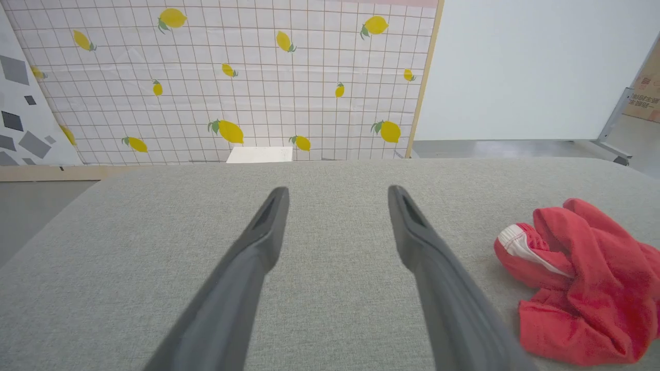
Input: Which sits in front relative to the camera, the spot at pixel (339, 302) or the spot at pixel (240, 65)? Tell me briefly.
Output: Should be the spot at pixel (339, 302).
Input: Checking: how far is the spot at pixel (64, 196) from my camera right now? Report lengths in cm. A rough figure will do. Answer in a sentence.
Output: It's roughly 89 centimetres from the lens.
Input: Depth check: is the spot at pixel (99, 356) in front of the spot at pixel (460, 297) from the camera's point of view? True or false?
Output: false
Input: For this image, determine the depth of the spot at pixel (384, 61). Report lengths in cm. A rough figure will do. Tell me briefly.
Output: 82 centimetres or so.
